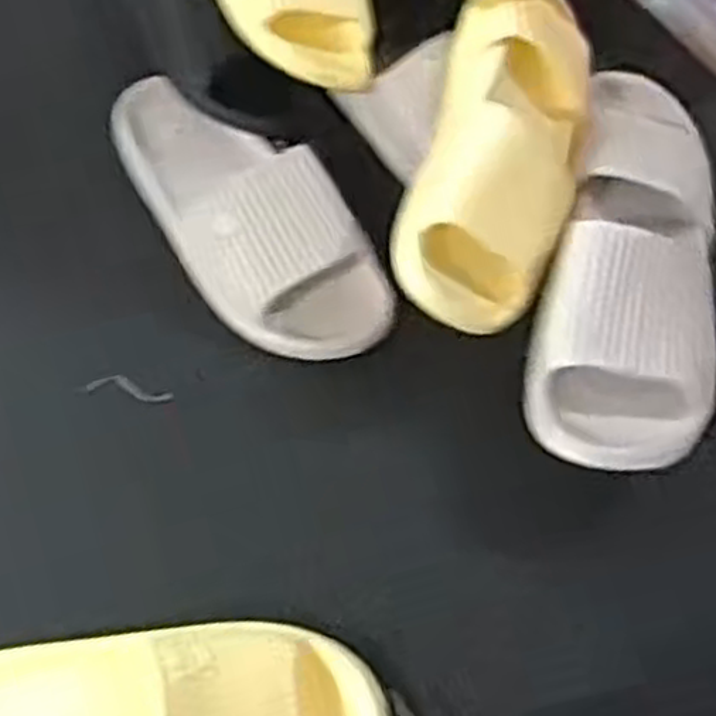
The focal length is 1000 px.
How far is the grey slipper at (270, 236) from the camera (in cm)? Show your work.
Edge pixels: (158, 75), (332, 361)
Actual span across the line of sight ~ 23.8 cm
Span in the image = sqrt((332 - 158)**2 + (361 - 75)**2) = 335 px
Distance = focal length * actual span / span in the image = 1000 * 23.8 / 335 = 71.0 cm
